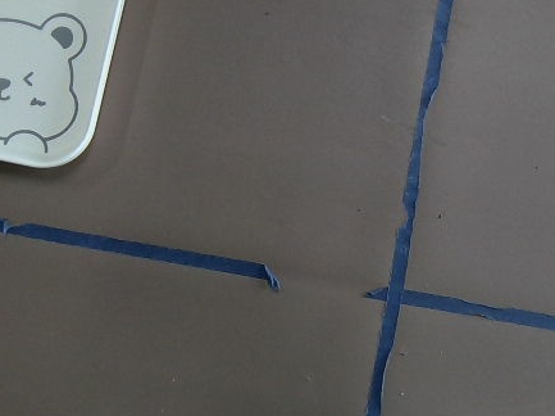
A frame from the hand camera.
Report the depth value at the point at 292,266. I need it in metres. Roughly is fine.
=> 0.40 metres
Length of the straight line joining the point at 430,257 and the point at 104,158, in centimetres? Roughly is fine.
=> 23 centimetres
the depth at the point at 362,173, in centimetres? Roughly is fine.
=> 41 centimetres
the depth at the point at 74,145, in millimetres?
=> 423 millimetres
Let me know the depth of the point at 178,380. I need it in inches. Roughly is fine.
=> 16 inches
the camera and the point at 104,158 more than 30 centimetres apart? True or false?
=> true
